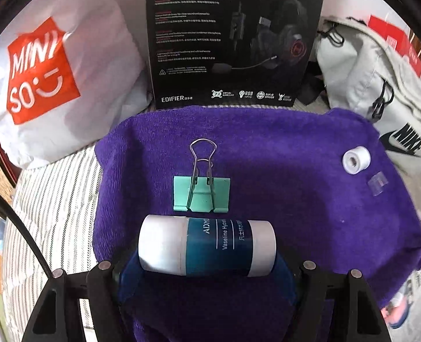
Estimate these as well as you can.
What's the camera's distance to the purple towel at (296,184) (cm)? 15.2cm
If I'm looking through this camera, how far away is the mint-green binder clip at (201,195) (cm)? 12.7cm
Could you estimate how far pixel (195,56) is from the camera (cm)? 17.1cm
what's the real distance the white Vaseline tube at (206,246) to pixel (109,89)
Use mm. 167mm
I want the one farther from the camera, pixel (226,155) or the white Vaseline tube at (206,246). Pixel (226,155)
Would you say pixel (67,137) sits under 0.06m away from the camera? No
